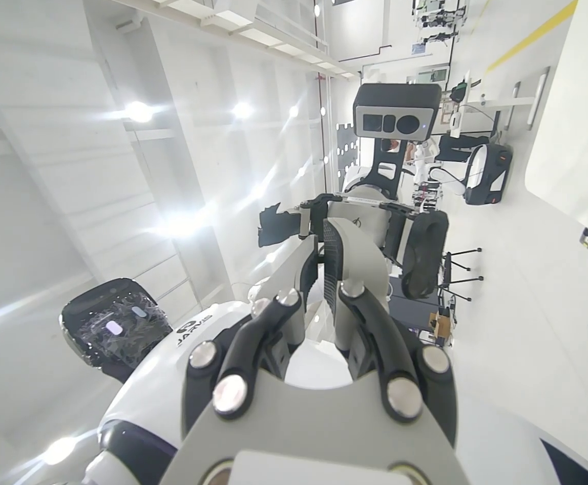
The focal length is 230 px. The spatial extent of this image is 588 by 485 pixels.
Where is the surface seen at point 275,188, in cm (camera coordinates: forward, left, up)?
(557.7, 40.0, 133.1)

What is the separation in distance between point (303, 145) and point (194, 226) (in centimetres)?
383.0

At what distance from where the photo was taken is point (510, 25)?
227.6 centimetres

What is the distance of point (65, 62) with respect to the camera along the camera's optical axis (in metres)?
2.381

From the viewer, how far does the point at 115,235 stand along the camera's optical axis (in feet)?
9.801

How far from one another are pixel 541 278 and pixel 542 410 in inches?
32.24

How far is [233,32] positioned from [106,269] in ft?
13.260

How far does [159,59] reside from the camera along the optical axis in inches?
124.05

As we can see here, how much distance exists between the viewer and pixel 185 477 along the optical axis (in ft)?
0.182

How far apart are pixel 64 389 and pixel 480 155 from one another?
533.0 centimetres

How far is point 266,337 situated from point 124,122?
3850 millimetres

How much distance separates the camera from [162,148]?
357.1 cm

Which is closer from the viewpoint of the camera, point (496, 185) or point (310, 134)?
point (496, 185)

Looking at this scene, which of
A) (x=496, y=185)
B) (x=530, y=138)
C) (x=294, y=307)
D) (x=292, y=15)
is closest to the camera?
(x=294, y=307)

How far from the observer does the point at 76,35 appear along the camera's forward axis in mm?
2421

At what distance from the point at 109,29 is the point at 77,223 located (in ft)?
7.907

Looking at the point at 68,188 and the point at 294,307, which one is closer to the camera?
the point at 294,307

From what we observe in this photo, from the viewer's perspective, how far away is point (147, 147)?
133.74 inches

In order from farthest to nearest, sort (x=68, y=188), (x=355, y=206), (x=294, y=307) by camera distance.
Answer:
(x=68, y=188) → (x=355, y=206) → (x=294, y=307)

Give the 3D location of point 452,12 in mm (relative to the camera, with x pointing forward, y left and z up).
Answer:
(4564, -3577, 5209)

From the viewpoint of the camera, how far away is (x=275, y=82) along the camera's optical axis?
5.071 metres

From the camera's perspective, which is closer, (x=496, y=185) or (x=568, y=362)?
(x=568, y=362)

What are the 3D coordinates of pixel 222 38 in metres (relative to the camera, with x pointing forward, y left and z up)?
(3.678, 1.119, 3.282)
